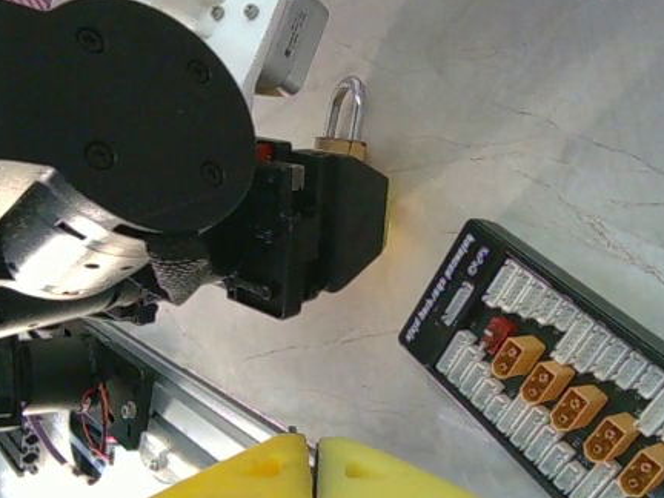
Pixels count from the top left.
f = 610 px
* **pixel (x=468, y=11) depth (centimeters):** 28.1
* **depth margin pixel (x=254, y=438) over pixel (x=100, y=60) (centimeters):** 24.9
* **d(pixel (x=329, y=380), pixel (x=235, y=13)) (centimeters):** 19.5
* **pixel (x=329, y=380) depth (from camera) (centimeters):** 33.1
* **distance camera to pixel (x=14, y=235) (centimeters):** 13.4
* **distance camera to pixel (x=235, y=13) (centimeters):** 22.8
* **pixel (x=412, y=334) distance to camera (centimeters):** 27.0
